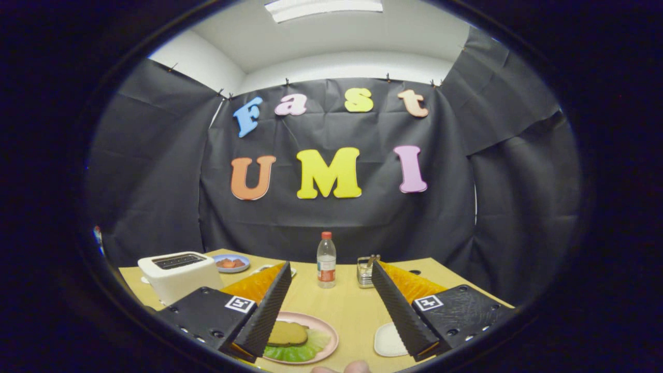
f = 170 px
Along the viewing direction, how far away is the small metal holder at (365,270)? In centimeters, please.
48.2 centimeters.

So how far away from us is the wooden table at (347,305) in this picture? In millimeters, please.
352 millimeters.

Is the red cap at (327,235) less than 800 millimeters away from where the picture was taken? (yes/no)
Yes.

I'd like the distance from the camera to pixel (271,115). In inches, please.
39.5 inches.

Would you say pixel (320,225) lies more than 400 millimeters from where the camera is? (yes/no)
Yes.

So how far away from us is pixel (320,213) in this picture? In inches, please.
35.8 inches.

